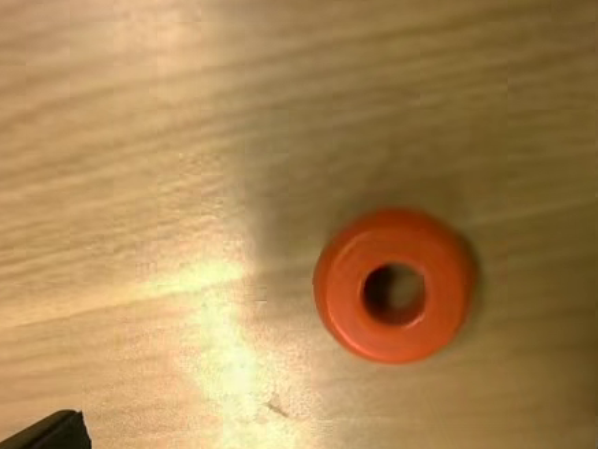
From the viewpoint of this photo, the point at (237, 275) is 164 millimeters away.
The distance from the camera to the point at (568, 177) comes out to 147 millimeters.
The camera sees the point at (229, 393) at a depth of 170 millimeters.
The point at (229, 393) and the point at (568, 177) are 122 millimeters apart.
